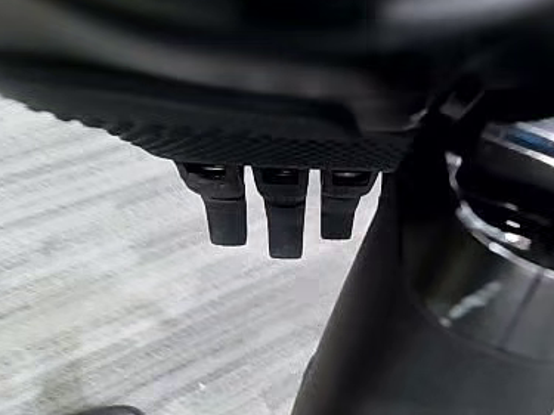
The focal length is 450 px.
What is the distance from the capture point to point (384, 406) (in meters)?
0.065

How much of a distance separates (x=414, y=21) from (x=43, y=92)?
0.162 feet

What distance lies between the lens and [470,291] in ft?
0.184

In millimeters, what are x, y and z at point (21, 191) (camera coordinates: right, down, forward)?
(-303, -17, 596)

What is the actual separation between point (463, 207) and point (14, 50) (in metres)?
0.059

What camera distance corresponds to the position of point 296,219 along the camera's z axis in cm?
18.3

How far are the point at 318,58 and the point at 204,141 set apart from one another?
0.032m

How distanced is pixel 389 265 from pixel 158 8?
4.3 cm

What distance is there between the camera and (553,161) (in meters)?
0.057

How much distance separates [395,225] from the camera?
0.217 feet

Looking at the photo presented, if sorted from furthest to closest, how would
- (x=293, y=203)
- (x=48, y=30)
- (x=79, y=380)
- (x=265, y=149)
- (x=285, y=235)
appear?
(x=79, y=380) → (x=285, y=235) → (x=293, y=203) → (x=265, y=149) → (x=48, y=30)

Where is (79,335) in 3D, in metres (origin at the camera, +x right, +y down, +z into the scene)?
(-0.235, 0.156, 0.567)

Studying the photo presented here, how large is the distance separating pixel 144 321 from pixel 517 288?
578mm

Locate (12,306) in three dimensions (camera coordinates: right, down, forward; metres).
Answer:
(-0.304, 0.118, 0.564)

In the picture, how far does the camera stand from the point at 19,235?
1.916 ft

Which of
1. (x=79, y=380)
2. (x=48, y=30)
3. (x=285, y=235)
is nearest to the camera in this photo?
(x=48, y=30)

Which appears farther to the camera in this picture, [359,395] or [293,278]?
[293,278]

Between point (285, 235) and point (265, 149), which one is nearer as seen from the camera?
point (265, 149)

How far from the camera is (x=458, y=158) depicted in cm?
6.2

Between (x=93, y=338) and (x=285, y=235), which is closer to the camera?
(x=285, y=235)

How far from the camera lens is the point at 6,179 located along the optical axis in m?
0.597

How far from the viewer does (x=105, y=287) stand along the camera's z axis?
1.916 ft

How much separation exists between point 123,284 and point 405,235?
1.876 feet
